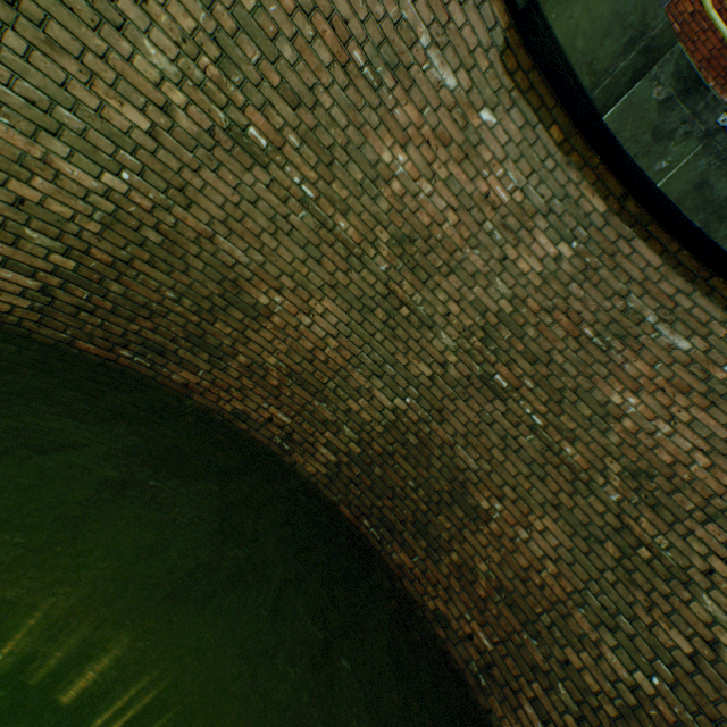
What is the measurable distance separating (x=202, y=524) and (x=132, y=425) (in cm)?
156

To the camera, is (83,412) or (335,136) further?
(83,412)

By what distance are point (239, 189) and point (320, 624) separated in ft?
15.8

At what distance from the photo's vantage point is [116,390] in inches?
139

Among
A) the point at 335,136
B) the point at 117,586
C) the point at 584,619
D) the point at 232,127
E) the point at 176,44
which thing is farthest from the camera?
the point at 117,586

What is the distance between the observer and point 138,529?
4.41 m

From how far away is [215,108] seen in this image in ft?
8.32

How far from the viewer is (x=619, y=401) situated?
346cm

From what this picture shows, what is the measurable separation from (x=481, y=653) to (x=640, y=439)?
8.70 ft

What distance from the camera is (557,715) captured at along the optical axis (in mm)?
3252

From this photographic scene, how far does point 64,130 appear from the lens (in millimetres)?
2262

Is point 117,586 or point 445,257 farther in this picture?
point 117,586

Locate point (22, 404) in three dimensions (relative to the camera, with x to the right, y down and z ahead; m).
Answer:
(-3.07, 0.37, 3.27)

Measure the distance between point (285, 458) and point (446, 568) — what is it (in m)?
2.14

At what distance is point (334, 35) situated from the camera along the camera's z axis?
2541mm

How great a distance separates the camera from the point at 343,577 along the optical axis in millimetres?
4316

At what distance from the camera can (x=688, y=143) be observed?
2.89 metres

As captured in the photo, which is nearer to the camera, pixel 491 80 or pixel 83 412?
pixel 491 80

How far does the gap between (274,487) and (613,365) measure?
3824mm

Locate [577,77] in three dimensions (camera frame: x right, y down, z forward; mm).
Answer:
(1616, -2157, 2744)

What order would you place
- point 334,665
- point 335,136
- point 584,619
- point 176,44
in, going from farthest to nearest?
point 334,665, point 584,619, point 335,136, point 176,44

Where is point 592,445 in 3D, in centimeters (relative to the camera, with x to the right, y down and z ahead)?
(222, 80, 353)

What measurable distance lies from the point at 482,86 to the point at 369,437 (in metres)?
3.40
